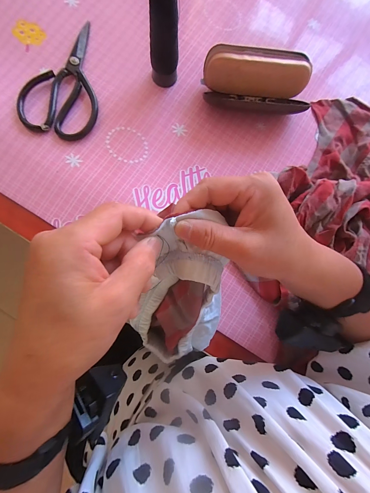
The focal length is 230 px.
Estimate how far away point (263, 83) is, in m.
0.321
